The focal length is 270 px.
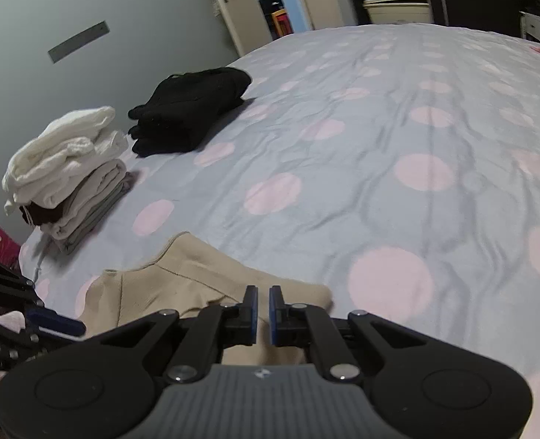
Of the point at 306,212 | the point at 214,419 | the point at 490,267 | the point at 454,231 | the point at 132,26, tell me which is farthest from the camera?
the point at 132,26

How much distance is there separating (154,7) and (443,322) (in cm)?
220.3

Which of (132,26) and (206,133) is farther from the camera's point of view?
(132,26)

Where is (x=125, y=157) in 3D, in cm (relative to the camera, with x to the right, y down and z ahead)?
(-36.7, -16.2, 63.2)

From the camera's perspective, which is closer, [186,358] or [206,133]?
[186,358]

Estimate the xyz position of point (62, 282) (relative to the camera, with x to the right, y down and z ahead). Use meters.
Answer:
(-0.349, 0.103, 0.363)

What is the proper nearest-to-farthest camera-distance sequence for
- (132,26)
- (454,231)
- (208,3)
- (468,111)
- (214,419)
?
1. (214,419)
2. (454,231)
3. (468,111)
4. (132,26)
5. (208,3)

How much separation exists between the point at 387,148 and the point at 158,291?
1.034ft

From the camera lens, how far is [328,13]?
9.166 feet

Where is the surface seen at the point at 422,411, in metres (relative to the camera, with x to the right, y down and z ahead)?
(0.033, 0.040, 0.042)

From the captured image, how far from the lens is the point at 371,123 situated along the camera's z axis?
39.4 centimetres

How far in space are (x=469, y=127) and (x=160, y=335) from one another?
0.454 meters

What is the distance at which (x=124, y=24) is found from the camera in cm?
129.4

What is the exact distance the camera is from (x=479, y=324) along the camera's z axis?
15.8cm

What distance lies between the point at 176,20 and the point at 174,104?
68.57 inches

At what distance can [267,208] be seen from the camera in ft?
1.058

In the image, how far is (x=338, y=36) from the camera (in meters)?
0.996

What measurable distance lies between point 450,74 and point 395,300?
577 millimetres

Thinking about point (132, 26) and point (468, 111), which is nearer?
point (468, 111)

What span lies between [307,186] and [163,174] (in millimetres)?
283

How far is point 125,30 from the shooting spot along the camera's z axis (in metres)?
1.315

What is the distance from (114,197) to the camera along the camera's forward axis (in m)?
0.471

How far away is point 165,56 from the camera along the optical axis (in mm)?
1619
